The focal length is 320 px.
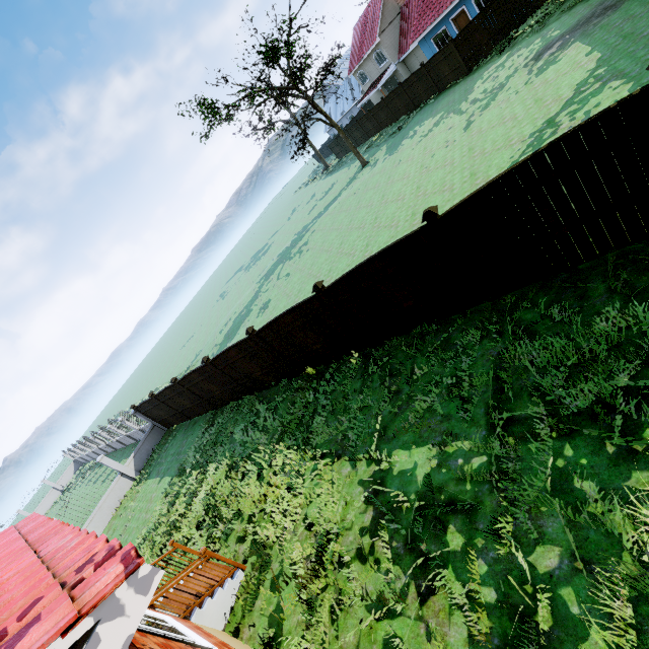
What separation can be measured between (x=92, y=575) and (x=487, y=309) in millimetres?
7385

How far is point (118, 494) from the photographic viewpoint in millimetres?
17406

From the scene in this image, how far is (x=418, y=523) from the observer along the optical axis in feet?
17.0

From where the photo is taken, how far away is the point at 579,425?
443 cm

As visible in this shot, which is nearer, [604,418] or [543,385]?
[604,418]

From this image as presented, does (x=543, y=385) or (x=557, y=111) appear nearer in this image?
(x=543, y=385)

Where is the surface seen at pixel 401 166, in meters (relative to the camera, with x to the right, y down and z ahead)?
(4.65, -9.58, 19.72)

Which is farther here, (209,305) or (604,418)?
(209,305)

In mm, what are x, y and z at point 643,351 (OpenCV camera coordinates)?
(4281, 361, 4355)

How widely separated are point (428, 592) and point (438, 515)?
97 cm

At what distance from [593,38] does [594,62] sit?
7.96ft

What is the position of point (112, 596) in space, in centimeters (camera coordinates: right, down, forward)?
(-170, 217, 259)

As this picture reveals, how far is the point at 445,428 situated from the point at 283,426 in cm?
524

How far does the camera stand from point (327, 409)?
896 cm

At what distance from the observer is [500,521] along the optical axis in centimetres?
437

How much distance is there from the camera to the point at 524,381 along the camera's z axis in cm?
539

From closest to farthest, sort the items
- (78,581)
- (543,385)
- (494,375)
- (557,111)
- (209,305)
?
(78,581) < (543,385) < (494,375) < (557,111) < (209,305)

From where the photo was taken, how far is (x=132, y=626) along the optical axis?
2.61 m

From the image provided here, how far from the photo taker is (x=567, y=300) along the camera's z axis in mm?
5777

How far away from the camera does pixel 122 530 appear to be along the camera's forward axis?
1454cm

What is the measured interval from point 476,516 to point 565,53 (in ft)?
56.8

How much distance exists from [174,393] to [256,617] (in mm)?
11404

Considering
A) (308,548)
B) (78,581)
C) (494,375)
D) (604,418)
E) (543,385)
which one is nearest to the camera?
(78,581)
